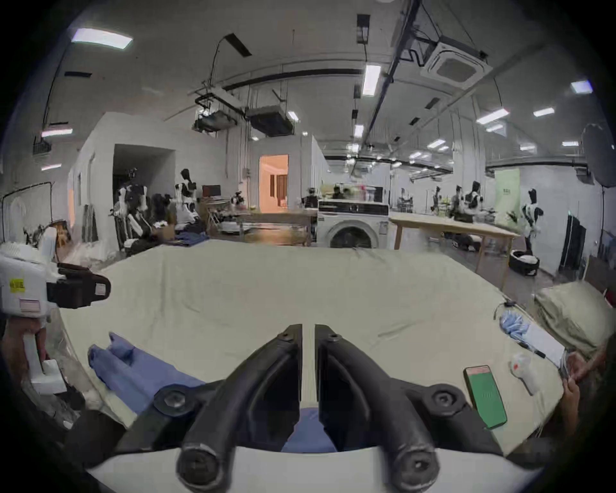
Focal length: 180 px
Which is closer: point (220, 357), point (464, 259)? Point (220, 357).
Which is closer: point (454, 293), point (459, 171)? Point (454, 293).
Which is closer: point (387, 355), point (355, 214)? Point (387, 355).
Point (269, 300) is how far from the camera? Approx. 527 millimeters.
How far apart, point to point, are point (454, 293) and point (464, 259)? Approx. 3218 millimeters.
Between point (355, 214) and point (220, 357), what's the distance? Approx. 1323 millimeters.
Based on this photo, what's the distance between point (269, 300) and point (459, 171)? Approx. 7133 millimeters.
